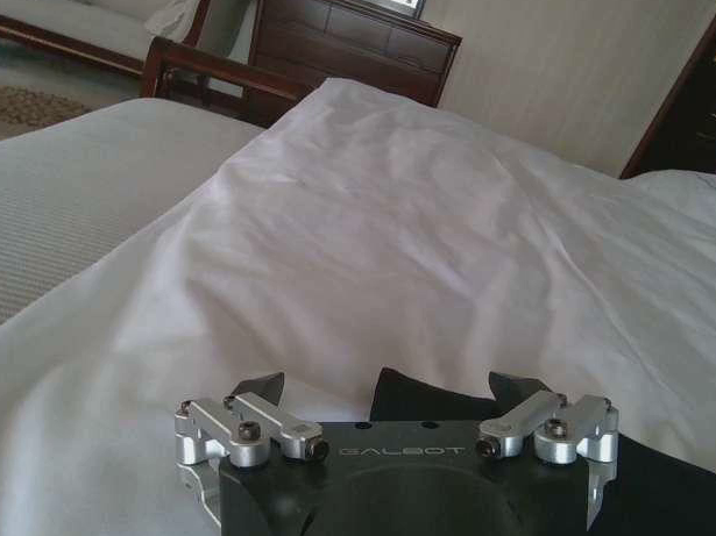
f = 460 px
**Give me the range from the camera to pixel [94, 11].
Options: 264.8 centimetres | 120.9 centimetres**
264.8 centimetres

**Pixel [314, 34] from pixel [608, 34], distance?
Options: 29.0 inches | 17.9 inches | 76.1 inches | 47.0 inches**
76.1 inches

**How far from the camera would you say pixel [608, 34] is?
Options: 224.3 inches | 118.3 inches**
118.3 inches

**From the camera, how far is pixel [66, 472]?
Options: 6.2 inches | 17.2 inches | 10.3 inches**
6.2 inches

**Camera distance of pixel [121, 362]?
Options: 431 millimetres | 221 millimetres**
221 millimetres

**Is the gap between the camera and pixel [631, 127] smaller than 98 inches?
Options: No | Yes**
No

